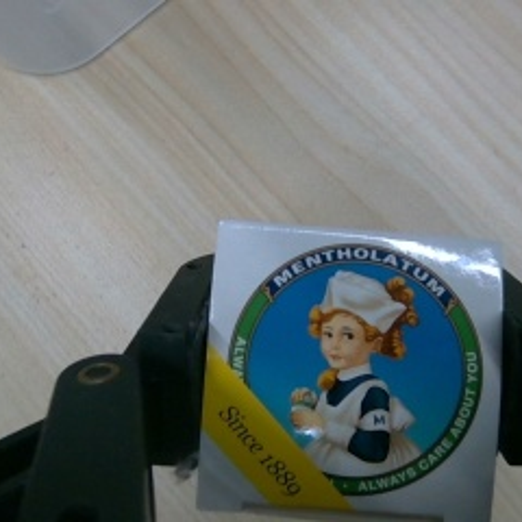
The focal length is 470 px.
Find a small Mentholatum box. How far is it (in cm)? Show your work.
Pixel: (351, 394)
Edge pixels: (208, 364), (499, 385)
Span in the image = √((499 - 208)² + (385 - 364)²) = 292 px
True span ≈ 4.7 cm
Depth = focal length × true span / span in the image = 470 × 4.7 / 292 = 7.6 cm
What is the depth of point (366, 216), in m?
0.161
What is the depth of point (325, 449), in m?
0.074
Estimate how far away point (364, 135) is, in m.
0.164
